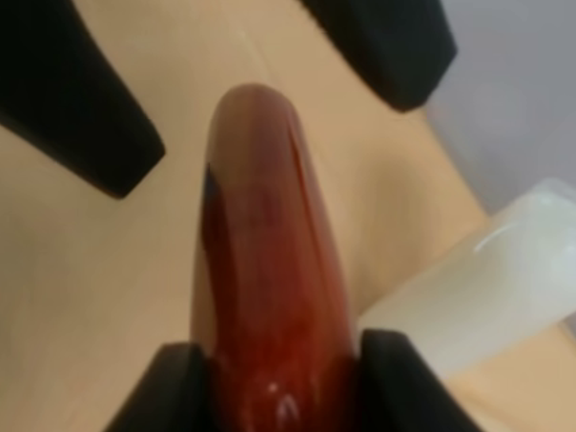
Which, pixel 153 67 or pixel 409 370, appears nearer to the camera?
pixel 409 370

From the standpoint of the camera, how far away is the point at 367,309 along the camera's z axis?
0.409 meters

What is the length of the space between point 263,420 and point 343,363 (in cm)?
1.4

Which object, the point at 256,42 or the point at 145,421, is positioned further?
the point at 256,42

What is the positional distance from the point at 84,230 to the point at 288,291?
0.284 metres

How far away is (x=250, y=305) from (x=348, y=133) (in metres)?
0.359

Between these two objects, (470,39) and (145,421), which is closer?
(145,421)

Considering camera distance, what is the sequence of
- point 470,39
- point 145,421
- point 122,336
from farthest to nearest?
point 470,39 → point 122,336 → point 145,421

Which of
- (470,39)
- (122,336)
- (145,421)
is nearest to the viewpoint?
(145,421)

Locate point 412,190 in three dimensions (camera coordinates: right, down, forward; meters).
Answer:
(0.069, -0.014, 0.458)

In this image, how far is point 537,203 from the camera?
28.1 cm

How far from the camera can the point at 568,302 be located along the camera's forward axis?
0.276 m

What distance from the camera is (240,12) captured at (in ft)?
1.524

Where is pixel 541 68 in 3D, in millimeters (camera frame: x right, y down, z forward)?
(130, -76, 421)

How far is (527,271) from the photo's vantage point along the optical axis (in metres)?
0.276

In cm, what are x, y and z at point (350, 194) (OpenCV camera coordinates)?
(3.3, -1.2, 44.2)

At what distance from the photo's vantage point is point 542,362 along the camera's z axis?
46.6 centimetres

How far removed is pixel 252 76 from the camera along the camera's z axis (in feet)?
1.477

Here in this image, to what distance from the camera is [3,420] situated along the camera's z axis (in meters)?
0.336

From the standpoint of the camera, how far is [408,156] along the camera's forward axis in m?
0.467

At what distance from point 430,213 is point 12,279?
218 mm

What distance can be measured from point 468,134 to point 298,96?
0.337 feet

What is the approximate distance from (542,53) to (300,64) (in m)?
0.133
